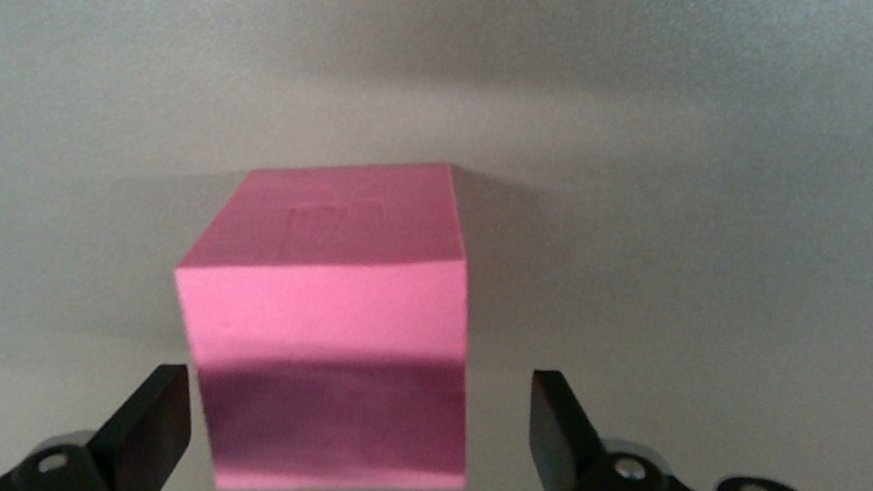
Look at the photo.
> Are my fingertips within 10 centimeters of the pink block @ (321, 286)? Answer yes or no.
Yes
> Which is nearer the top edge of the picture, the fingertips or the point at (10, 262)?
The point at (10, 262)
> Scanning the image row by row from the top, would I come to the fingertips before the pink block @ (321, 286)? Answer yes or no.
No
